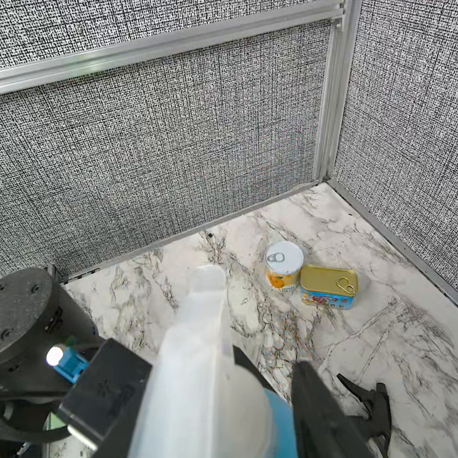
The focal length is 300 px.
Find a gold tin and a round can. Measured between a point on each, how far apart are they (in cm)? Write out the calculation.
Gold tin: at (330, 287), depth ~ 55.3 cm
Round can: at (284, 256), depth ~ 59.4 cm
Offset across the image ~ 8.8 cm
Depth offset = 59.4 - 55.3 = 4.1 cm
Straight-line distance = sqrt(offset across the image**2 + depth offset**2) = sqrt(8.8**2 + 4.1**2) = 9.7 cm
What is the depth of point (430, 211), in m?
0.594
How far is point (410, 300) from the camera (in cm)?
57.6
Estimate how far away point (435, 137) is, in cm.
54.5
